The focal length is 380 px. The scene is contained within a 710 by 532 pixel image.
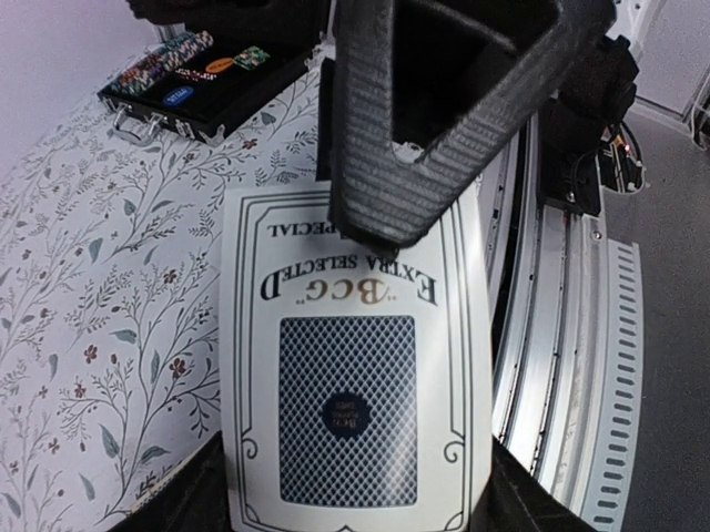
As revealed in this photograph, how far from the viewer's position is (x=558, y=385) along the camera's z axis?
0.798ft

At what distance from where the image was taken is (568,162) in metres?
0.346

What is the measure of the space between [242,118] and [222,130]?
35 mm

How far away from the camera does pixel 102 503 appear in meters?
0.207

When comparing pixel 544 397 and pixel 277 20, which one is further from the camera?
pixel 277 20

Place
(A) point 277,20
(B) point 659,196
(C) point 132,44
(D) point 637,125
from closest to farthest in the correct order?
(B) point 659,196, (D) point 637,125, (A) point 277,20, (C) point 132,44

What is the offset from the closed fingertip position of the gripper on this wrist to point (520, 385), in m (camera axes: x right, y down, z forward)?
(0.123, 0.038, 0.154)

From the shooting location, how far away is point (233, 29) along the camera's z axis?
521mm

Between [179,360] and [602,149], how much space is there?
490 millimetres

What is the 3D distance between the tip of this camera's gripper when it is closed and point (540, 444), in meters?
0.200

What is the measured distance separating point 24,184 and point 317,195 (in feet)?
1.971

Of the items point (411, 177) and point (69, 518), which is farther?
point (69, 518)

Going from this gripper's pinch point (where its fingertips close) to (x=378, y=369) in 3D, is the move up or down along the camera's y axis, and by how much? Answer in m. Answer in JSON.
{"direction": "up", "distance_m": 0.030}

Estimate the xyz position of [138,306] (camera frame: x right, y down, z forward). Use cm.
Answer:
(-19.0, 4.0, 30.1)

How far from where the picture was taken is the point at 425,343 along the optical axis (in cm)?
7.5

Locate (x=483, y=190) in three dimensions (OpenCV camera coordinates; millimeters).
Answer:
(129, -70, 351)

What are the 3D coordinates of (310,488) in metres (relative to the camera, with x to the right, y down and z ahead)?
(-0.008, 0.047, 0.068)

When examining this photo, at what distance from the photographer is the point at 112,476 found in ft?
0.722

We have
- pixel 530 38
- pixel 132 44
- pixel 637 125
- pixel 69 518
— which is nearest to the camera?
pixel 530 38

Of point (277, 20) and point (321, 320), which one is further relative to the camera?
point (277, 20)

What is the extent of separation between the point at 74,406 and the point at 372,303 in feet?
1.046

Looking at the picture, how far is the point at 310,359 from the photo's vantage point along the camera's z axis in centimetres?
7.7

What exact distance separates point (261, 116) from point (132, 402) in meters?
0.349

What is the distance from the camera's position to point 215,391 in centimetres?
25.8

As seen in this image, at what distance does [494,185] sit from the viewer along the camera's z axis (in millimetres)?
355

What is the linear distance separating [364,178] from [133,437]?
0.285 meters

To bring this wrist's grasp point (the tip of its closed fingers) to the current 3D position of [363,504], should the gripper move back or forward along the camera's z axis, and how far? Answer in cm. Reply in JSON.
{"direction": "back", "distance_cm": 2.7}
